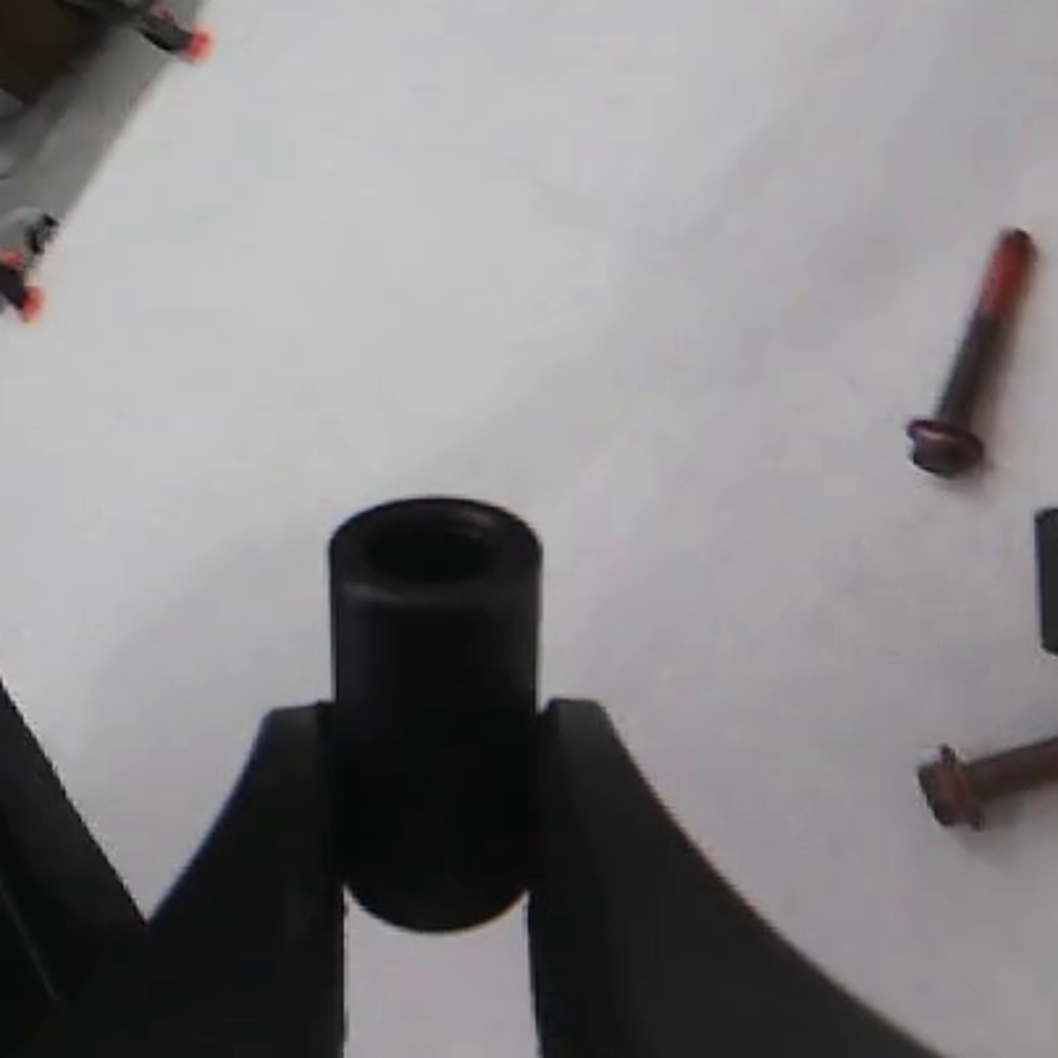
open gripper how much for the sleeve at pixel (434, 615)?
1.7 cm
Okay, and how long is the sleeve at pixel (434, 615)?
3.6 cm
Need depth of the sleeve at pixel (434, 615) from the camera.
9.9 cm
